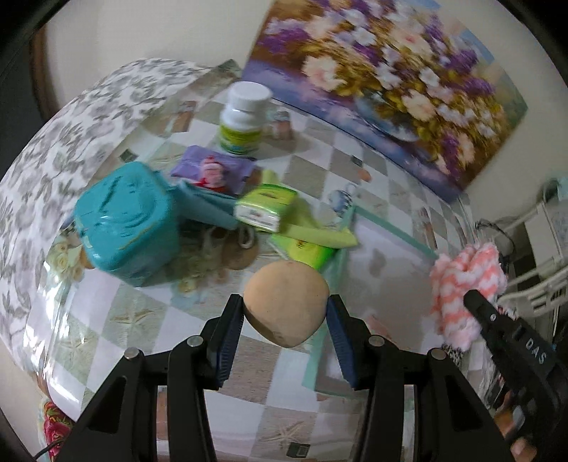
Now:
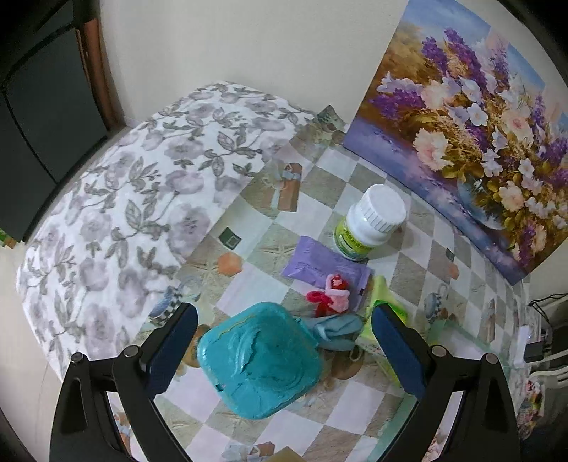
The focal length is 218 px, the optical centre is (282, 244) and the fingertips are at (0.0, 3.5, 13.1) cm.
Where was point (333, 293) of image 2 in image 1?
[204, 168]
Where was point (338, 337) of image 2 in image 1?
[206, 200]
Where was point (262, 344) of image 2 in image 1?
[120, 185]
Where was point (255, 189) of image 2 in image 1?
[153, 121]
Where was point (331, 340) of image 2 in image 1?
[195, 197]
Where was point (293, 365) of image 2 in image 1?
[143, 201]
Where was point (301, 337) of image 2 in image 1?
[155, 179]
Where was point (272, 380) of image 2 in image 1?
[123, 216]
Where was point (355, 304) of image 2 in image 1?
[237, 188]
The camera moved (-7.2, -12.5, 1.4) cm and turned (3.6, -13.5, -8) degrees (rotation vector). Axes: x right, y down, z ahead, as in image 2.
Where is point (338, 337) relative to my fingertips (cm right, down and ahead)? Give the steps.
Match in image 1: (206, 200)
Lens distortion: too large to triangulate
Estimated depth ≈ 18.9 cm
Right of the camera ≈ 5.3 cm
Down from the camera ≈ 8.8 cm
Offset = (right, down, depth) − fingertips = (5.3, 8.8, 18.9) − (0.0, 3.5, 13.1) = (5.3, 5.3, 5.8) cm
Between the fingers? no
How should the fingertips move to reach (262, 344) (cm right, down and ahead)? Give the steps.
Match in image 1: (120, 185)
Lens distortion: too large to triangulate
Estimated depth ≈ 14.7 cm
Right of the camera ≈ -1.5 cm
Down from the camera ≈ 7.3 cm
Offset = (right, down, depth) − fingertips = (-1.5, 7.3, 14.7) − (0.0, 3.5, 13.1) = (-1.5, 3.8, 1.6) cm
Between the fingers? no
